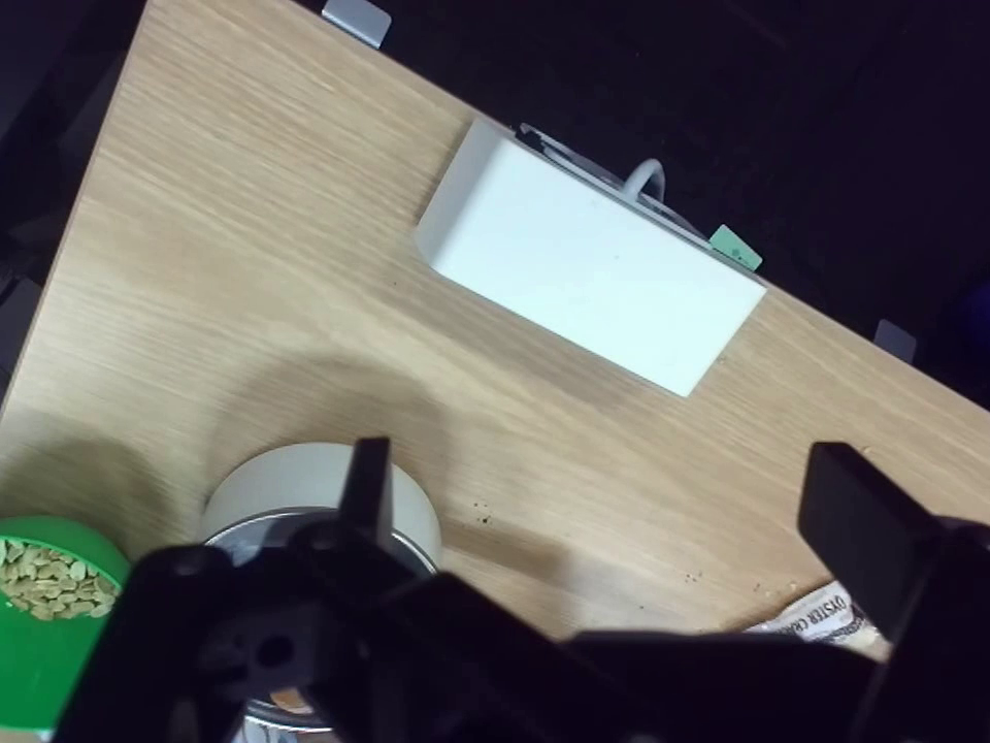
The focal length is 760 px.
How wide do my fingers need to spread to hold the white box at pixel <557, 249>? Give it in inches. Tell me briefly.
It measures about 3.0 inches.
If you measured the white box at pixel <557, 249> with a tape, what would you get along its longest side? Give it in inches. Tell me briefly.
Approximately 7.2 inches.
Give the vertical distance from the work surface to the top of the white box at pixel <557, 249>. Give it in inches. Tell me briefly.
Its top is 2.4 inches up.
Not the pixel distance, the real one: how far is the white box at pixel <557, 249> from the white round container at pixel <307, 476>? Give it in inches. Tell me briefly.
7.6 inches
